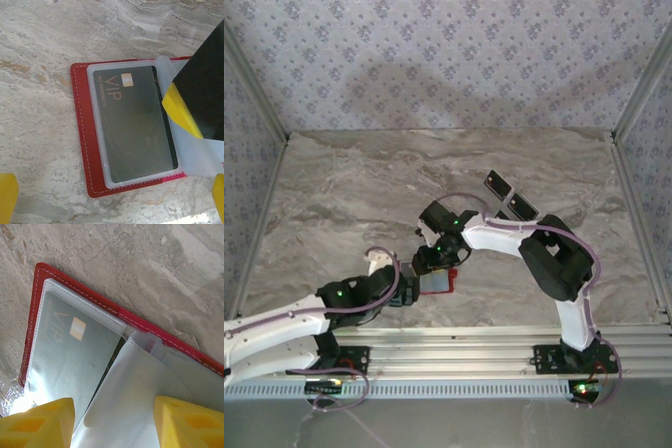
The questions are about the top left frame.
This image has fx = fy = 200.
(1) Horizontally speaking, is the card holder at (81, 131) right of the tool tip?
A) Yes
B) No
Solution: B
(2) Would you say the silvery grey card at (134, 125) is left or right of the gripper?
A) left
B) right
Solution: B
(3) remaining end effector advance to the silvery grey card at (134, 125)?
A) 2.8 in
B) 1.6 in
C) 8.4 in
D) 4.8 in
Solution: A
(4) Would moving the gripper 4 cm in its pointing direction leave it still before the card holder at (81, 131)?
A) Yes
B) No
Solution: A
